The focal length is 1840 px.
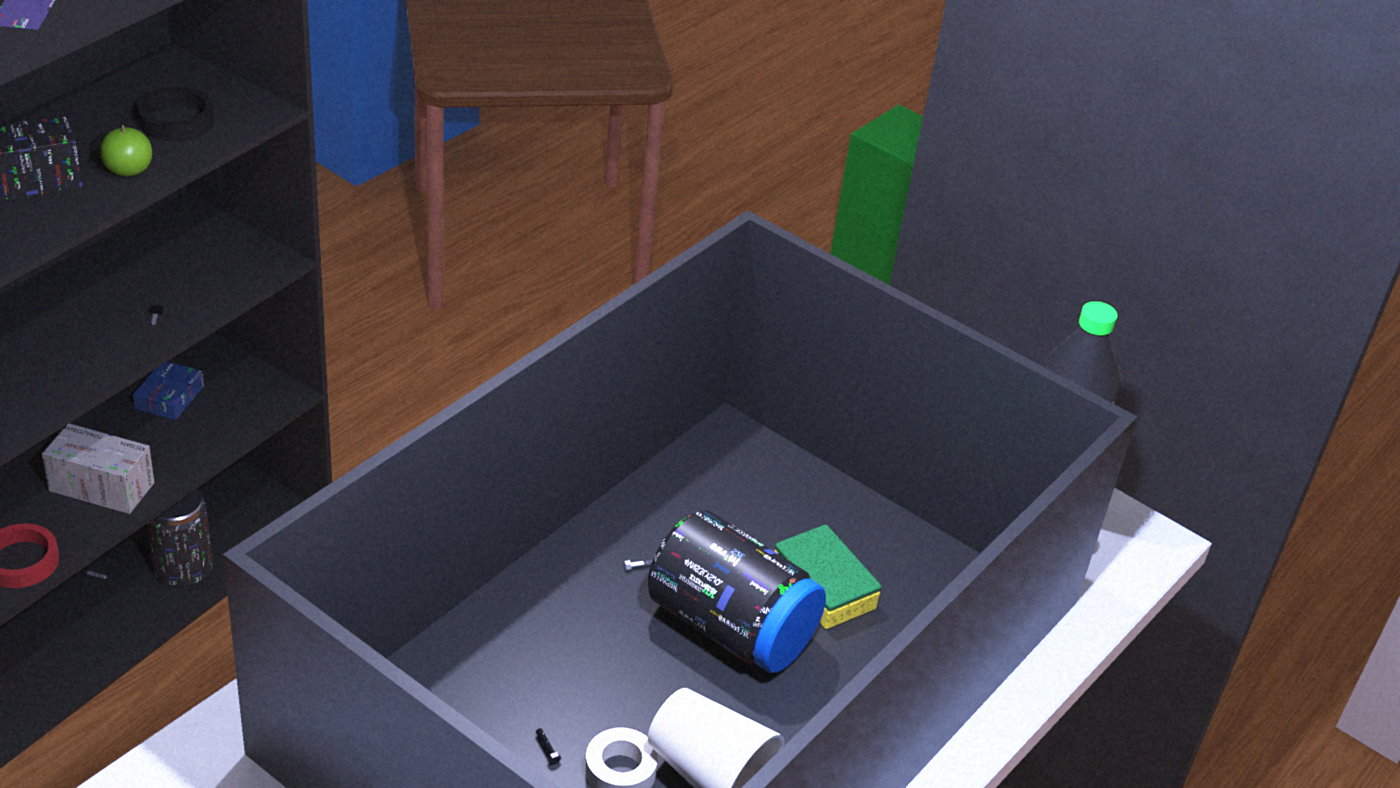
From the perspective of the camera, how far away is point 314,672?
1.272 meters

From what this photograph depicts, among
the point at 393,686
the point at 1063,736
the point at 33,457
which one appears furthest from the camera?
the point at 33,457

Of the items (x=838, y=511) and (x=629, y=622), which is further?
(x=838, y=511)

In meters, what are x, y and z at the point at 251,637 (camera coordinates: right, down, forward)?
(-0.320, 0.174, 1.310)

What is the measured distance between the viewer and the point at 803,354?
1.681m

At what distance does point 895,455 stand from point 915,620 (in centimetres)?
39.3

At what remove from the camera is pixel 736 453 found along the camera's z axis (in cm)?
172.9

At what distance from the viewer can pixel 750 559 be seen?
1.498 meters

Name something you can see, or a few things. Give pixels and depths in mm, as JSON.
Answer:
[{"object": "cup", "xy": [711, 741], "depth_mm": 1378}, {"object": "bolt", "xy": [548, 747], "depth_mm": 1437}]

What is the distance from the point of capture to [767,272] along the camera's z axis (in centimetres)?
166.1

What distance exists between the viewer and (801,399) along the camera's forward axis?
1.712 metres

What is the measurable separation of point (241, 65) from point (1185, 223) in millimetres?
1306

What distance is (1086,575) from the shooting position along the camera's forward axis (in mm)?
1652

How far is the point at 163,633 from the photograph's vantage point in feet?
8.878

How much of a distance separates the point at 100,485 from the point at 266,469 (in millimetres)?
467

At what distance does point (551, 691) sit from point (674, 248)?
2151 mm

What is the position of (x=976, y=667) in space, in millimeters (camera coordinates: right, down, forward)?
(218, 216, 1450)

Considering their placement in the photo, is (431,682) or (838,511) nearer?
(431,682)
